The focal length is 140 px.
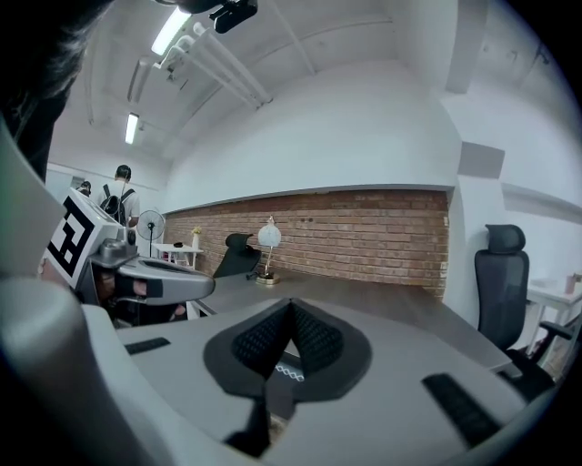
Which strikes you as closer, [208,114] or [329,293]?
[329,293]

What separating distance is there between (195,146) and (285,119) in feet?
8.04

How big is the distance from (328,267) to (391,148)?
0.97 meters

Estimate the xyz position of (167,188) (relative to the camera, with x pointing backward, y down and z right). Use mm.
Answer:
(-3053, -1221, -3546)

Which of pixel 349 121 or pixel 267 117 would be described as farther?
pixel 267 117

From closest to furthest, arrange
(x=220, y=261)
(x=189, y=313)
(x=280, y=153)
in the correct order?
(x=189, y=313), (x=280, y=153), (x=220, y=261)

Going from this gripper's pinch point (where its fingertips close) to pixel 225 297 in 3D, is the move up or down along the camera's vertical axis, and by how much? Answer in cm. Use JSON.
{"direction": "down", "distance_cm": 22.2}

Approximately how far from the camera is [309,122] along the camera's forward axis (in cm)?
105.8

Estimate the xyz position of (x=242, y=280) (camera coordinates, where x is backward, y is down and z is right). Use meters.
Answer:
(-0.747, 0.290, -0.283)

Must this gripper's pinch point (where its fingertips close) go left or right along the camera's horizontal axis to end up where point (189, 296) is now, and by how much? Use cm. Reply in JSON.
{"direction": "left", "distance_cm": 10.4}

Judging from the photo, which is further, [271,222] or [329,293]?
[271,222]

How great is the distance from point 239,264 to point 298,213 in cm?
66.5

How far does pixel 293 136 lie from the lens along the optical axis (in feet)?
3.70

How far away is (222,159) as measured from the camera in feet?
5.44

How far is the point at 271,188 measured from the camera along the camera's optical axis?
1183 millimetres

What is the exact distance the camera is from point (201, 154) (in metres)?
2.09

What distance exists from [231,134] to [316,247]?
77.28 inches

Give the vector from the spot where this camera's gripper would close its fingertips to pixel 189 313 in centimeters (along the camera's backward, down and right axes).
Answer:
(-41.9, 35.7, -49.6)

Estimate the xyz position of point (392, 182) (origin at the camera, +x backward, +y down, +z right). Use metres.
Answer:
(-0.731, -0.313, 0.652)

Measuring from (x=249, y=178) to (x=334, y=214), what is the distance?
36.37 inches

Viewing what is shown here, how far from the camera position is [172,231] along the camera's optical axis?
2.81 meters

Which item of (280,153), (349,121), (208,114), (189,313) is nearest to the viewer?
(189,313)

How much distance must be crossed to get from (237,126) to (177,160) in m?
2.84

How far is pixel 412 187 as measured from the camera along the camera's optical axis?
69.8 cm

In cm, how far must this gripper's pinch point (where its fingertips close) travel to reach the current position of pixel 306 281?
79.5

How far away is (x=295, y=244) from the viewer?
1162 millimetres

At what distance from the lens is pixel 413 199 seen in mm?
748
